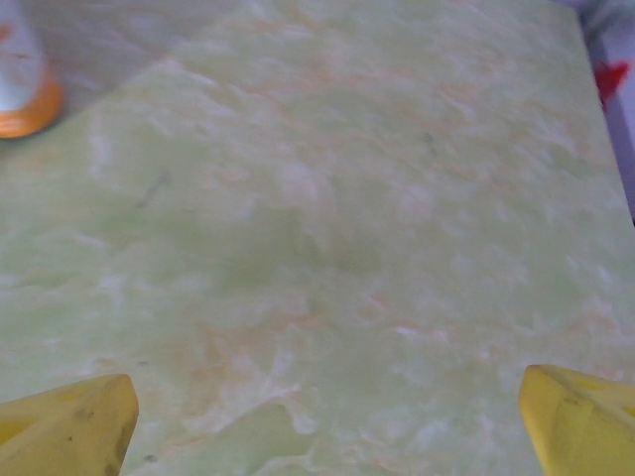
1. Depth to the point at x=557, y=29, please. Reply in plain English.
Roughly 393 mm.
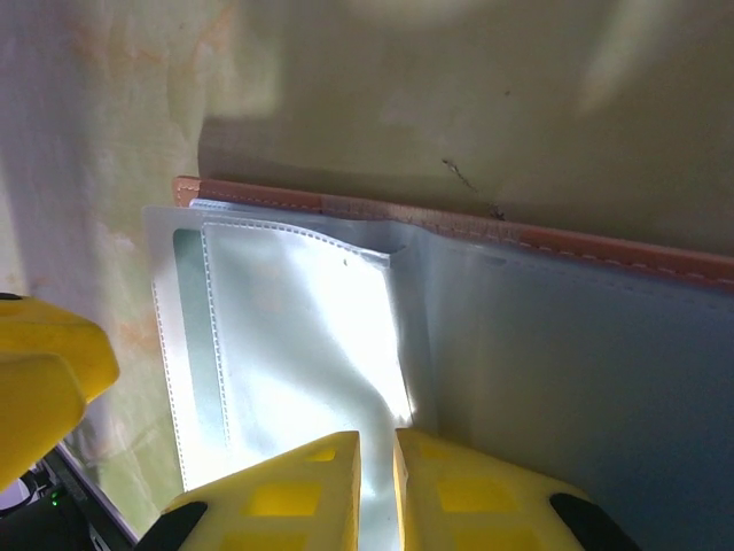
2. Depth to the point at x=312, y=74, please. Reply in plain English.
Roughly 92 mm.
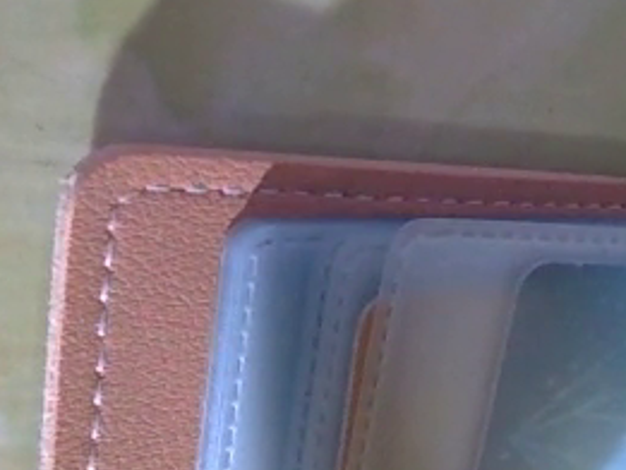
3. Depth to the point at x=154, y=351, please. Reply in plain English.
Roughly 77 mm.
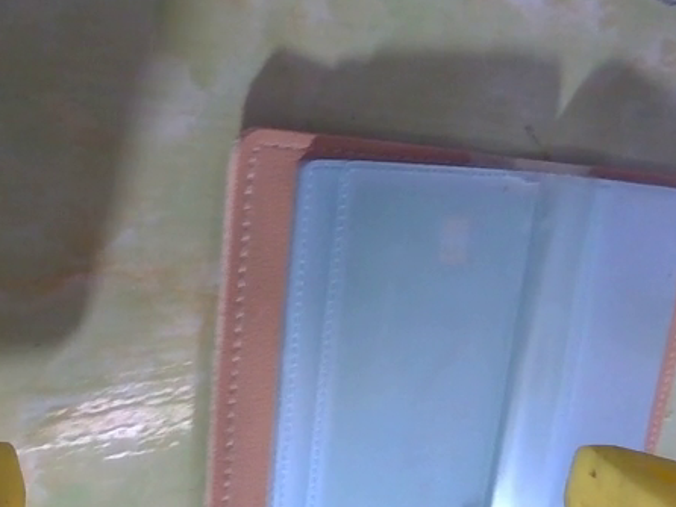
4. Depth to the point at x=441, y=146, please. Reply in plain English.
Roughly 138 mm.
